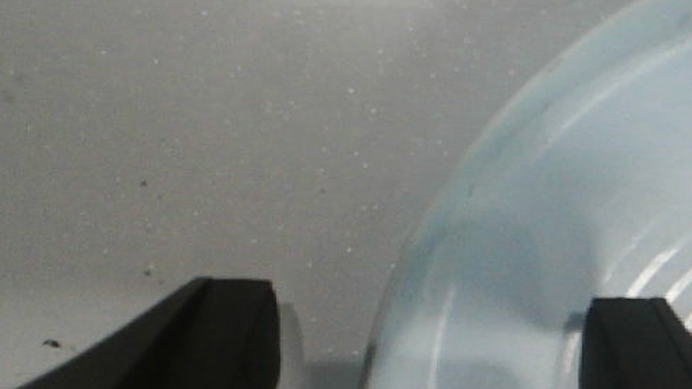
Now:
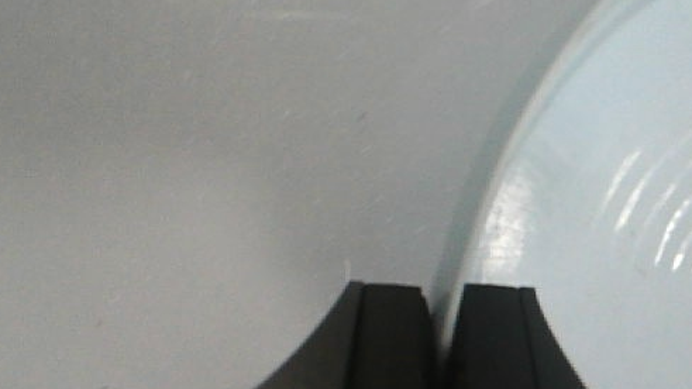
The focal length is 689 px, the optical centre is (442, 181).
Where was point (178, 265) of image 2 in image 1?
[284, 115]
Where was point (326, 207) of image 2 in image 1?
[490, 53]
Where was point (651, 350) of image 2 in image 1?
out of view
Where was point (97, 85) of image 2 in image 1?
out of view
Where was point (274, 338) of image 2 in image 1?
[401, 232]
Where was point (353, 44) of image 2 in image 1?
out of view
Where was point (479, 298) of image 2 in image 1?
on the gripper
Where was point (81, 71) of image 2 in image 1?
out of view
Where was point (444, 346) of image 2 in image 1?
on the gripper
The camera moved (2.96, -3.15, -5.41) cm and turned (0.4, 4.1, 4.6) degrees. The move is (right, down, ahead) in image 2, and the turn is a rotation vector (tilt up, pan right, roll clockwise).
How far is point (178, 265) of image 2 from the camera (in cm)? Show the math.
In image 1: (284, 115)
Lens distortion: small
Without the rotation = (284, 115) rotated by (-0.4, -4.1, -4.6) degrees = (227, 134)
Shift in y = 134 - 265 = -131 px
Pixels from centre = 134 - 181 = -47 px
Depth = (focal length * move down - pixels from centre * move ahead) / shift = (689 * (-3.15) - (-47) * (-5.41)) / (-131) = (-2170.35 - 254.27) / (-131) = -2424.62 / (-131) = 18.5 cm
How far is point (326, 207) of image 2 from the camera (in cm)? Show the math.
In image 1: (490, 53)
Lens distortion: small
Without the rotation = (490, 53) rotated by (-0.4, -4.1, -4.6) degrees = (430, 57)
Shift in y = 57 - 207 = -150 px
Pixels from centre = 57 - 181 = -124 px
Depth = (focal length * move down - pixels from centre * move ahead) / shift = (689 * (-3.15) - (-124) * (-5.41)) / (-150) = (-2170.35 - 670.84) / (-150) = -2841.19 / (-150) = 18.9 cm
